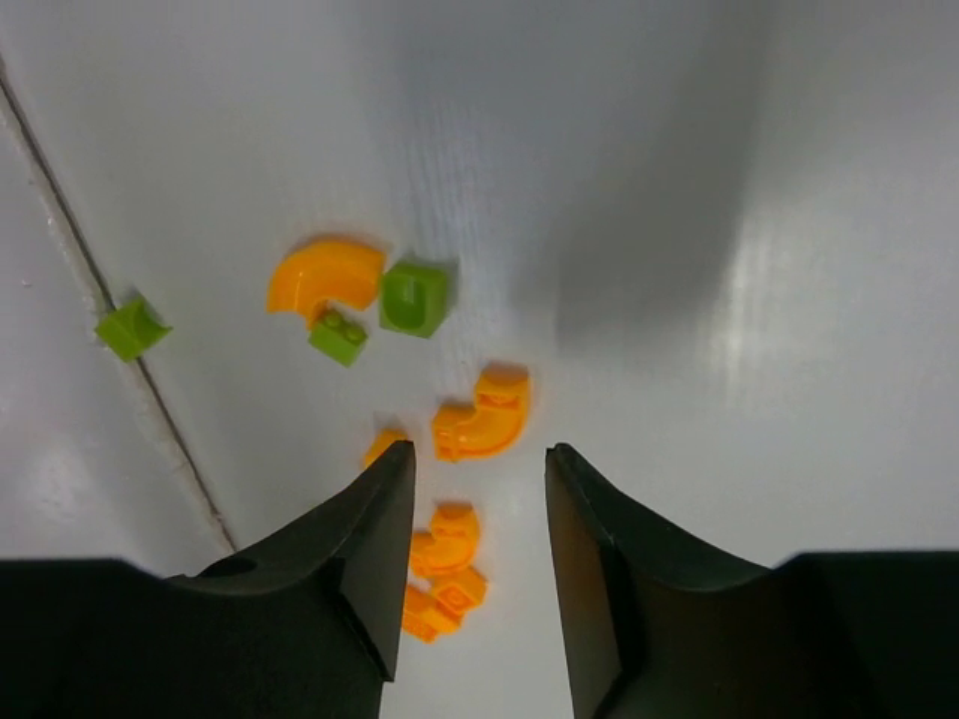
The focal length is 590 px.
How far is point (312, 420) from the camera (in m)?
0.220
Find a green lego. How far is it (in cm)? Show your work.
Position in the image: (128, 330)
Edges: (111, 347), (149, 313)
Apparent size = √((149 - 111)² + (347 - 313)²) = 51 px
True size ≈ 1.7 cm
Distance from the camera = focal length · true size / apparent size = 590 · 1.7 / 51 = 19.7 cm
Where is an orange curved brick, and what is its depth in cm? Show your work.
Position in the image: (334, 268)
Edges: (281, 263), (373, 300)
Apparent size = √((373 - 281)² + (300 - 263)²) = 99 px
True size ≈ 3.0 cm
Distance from the camera = focal length · true size / apparent size = 590 · 3.0 / 99 = 17.9 cm
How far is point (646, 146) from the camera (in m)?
0.135
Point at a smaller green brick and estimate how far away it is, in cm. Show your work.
Position in the image: (337, 337)
Edges: (316, 323), (361, 351)
Apparent size = √((361 - 316)² + (351 - 323)²) = 53 px
True size ≈ 1.7 cm
Distance from the camera = focal length · true size / apparent size = 590 · 1.7 / 53 = 18.9 cm
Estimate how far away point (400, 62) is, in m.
0.141
